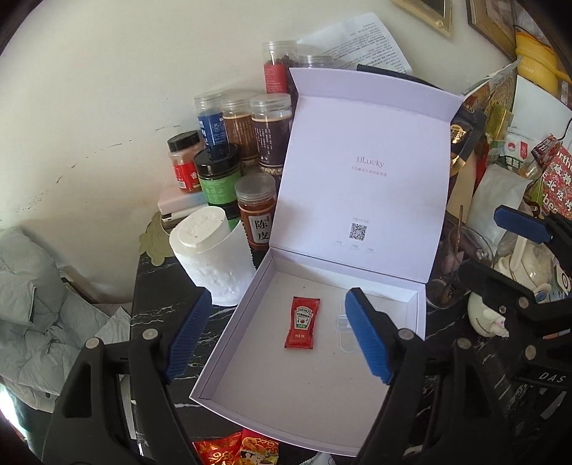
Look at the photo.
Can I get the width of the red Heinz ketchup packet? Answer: 1.2 inches
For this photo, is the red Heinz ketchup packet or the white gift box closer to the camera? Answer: The white gift box
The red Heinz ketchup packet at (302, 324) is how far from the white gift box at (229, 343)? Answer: 3.9 inches
